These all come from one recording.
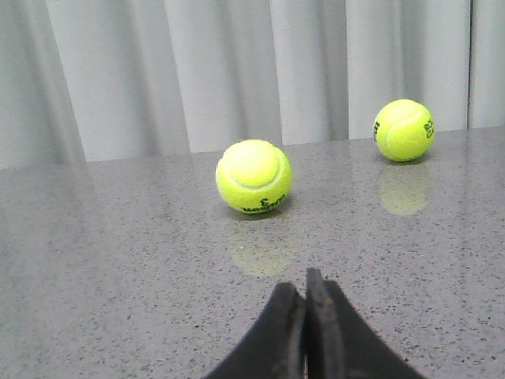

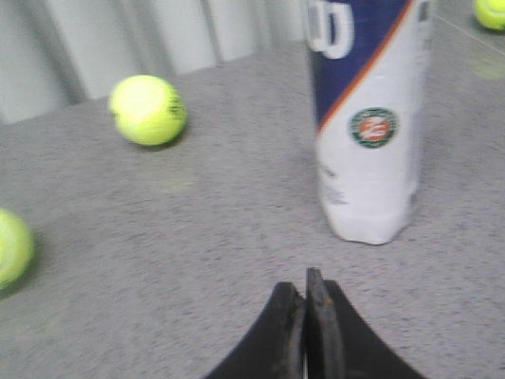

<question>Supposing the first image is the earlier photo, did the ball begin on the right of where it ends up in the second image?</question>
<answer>yes</answer>
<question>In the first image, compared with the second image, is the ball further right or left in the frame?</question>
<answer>right</answer>
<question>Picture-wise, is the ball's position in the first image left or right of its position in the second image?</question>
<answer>right</answer>
